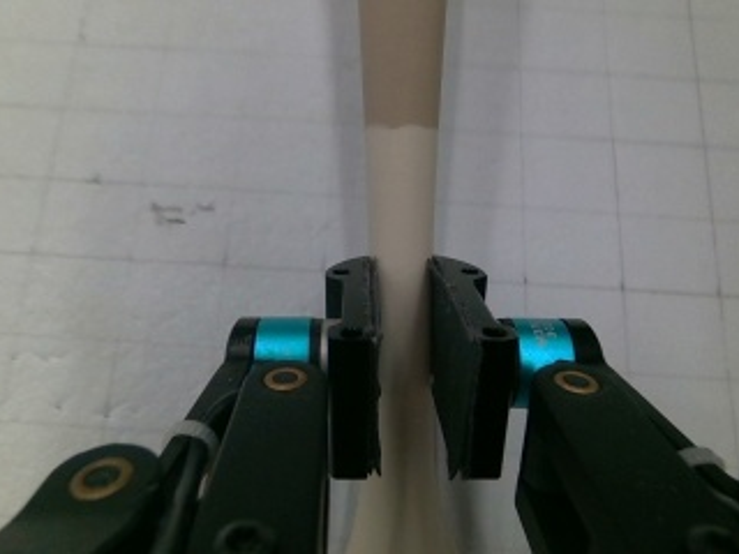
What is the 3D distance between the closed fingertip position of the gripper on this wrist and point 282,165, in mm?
47

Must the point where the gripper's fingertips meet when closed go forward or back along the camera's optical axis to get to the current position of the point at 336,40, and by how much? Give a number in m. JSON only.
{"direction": "forward", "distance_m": 0.021}

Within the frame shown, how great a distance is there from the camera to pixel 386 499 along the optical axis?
0.090 meters

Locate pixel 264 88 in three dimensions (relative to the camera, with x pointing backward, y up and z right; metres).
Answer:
(-0.130, 0.049, -0.028)

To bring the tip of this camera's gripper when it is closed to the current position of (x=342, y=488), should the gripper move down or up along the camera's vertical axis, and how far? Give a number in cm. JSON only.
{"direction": "down", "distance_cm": 3.2}

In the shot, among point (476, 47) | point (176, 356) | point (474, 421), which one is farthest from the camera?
point (476, 47)

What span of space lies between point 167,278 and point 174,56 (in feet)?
0.199

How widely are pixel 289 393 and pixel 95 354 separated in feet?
0.239

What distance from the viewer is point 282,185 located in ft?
0.409

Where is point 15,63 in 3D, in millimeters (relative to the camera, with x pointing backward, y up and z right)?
(-129, 57, -94)

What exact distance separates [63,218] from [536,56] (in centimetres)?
13.0

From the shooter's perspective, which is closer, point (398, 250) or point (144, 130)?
point (398, 250)

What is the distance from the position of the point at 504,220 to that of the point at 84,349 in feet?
0.345

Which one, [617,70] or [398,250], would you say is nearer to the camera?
[398,250]

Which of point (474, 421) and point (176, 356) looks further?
point (176, 356)

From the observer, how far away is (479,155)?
0.129m

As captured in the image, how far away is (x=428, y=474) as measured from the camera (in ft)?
0.301

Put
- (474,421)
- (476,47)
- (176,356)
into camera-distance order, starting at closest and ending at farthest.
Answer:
1. (474,421)
2. (176,356)
3. (476,47)

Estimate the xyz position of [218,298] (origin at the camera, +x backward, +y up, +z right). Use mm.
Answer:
(-118, -5, -36)

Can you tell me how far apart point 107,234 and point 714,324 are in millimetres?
149

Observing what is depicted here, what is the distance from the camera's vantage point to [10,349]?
0.372ft

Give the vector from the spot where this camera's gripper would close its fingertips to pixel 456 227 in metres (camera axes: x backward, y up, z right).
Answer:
(-0.011, 0.020, 0.015)

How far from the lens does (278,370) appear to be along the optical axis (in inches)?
2.72

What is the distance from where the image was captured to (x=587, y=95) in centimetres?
13.4

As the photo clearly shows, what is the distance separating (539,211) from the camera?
126 mm

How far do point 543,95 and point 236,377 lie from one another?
0.109 metres

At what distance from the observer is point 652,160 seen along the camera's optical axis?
13.1 centimetres
